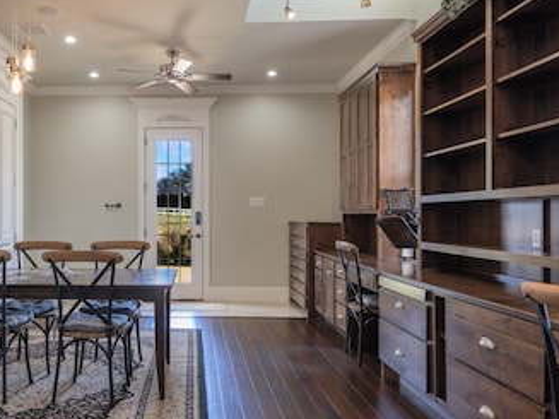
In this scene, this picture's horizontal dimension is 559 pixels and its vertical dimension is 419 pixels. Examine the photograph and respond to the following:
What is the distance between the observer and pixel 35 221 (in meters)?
5.60

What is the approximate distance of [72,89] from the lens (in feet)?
18.5

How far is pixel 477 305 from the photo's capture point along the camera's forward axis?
2.42 metres

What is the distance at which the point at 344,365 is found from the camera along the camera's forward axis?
3808mm

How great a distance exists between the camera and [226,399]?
115 inches

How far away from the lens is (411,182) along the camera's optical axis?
4588 mm

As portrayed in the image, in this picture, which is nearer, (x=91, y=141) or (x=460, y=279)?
(x=460, y=279)

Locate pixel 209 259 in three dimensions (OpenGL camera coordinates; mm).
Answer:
(-951, -648, -6022)

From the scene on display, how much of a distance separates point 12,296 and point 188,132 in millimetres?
3748

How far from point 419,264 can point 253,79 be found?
3402 mm

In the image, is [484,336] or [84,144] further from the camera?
[84,144]

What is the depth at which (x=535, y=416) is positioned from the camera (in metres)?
2.03

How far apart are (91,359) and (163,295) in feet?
4.10

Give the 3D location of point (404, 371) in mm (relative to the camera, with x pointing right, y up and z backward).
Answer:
(723, -1002, -3105)

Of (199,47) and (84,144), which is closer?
(199,47)

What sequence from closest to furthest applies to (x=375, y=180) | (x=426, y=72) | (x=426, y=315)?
(x=426, y=315), (x=426, y=72), (x=375, y=180)

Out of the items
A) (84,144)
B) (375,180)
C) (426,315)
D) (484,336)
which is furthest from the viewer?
(84,144)

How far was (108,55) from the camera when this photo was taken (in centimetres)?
468

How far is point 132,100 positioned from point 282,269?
294 cm

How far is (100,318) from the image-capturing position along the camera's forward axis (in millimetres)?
2771

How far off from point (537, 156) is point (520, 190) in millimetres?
439

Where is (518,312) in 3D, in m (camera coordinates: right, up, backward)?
(0.93, -0.42, -2.15)

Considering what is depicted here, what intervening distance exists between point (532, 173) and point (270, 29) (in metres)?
2.45
